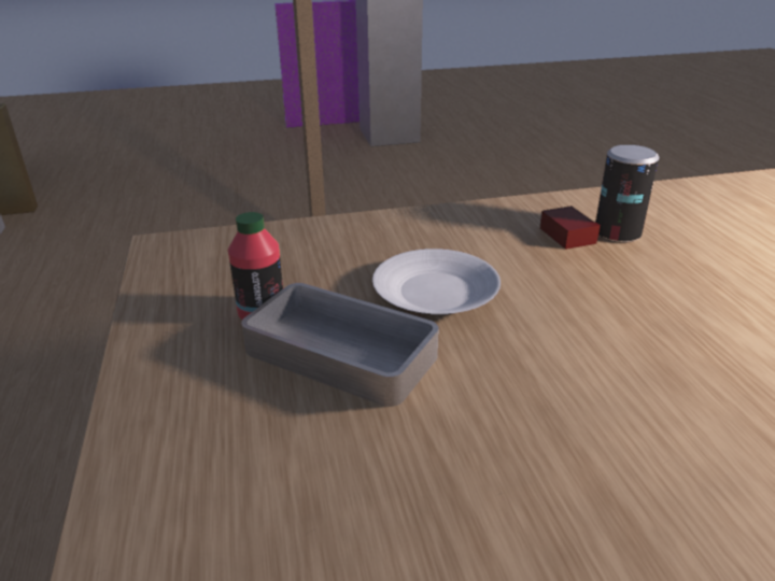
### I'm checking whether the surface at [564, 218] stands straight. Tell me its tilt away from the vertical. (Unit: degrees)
89

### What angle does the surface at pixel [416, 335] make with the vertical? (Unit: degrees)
0

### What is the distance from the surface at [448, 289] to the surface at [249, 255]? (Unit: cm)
24.6

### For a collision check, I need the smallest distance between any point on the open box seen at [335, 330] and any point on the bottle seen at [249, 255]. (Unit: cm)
0.5

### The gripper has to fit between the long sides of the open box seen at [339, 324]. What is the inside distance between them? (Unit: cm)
9.2

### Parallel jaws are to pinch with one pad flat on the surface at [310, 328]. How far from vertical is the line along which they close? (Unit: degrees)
0

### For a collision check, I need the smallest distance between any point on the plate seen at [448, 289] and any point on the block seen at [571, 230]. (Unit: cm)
13.9

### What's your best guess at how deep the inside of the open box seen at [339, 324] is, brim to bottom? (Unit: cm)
3.1

